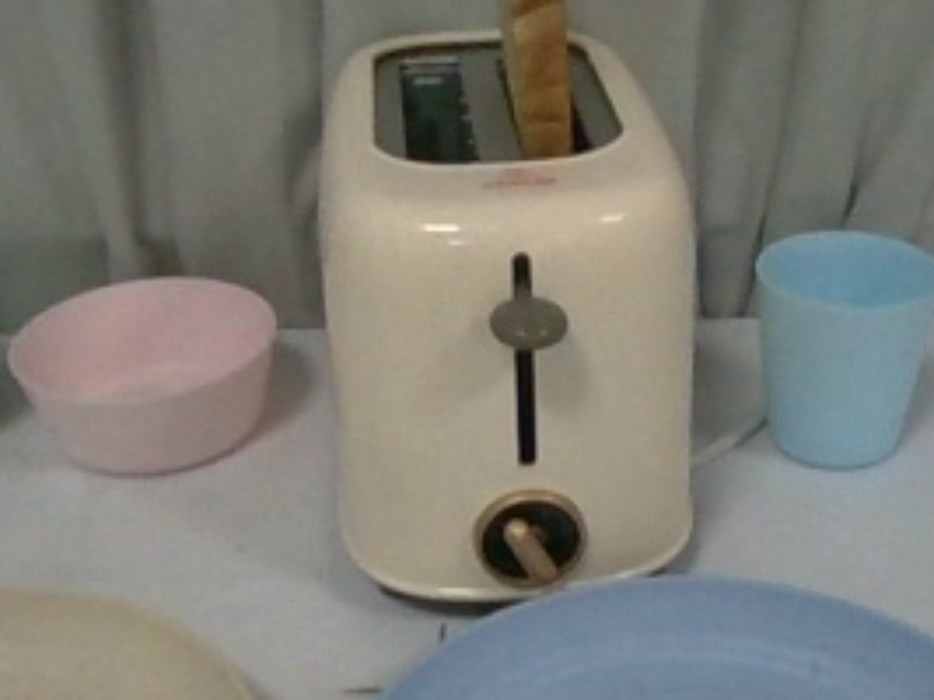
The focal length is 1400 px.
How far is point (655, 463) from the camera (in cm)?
50.2
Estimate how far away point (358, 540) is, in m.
0.52
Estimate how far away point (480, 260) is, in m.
0.45
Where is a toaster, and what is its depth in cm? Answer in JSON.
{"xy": [508, 295], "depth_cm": 45.4}
